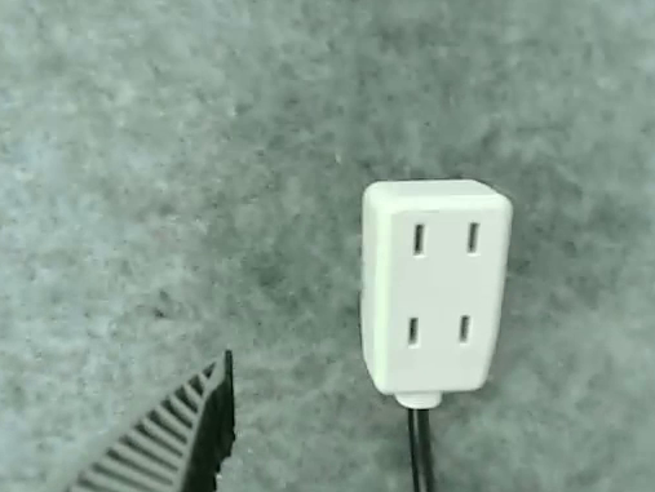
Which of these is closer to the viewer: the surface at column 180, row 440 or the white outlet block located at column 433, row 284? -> Pretty sure it's the surface at column 180, row 440.
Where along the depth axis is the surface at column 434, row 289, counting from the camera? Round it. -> Around 12 cm.
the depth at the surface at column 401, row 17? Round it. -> Around 13 cm.
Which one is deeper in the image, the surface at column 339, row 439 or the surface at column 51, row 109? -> The surface at column 339, row 439 is more distant.
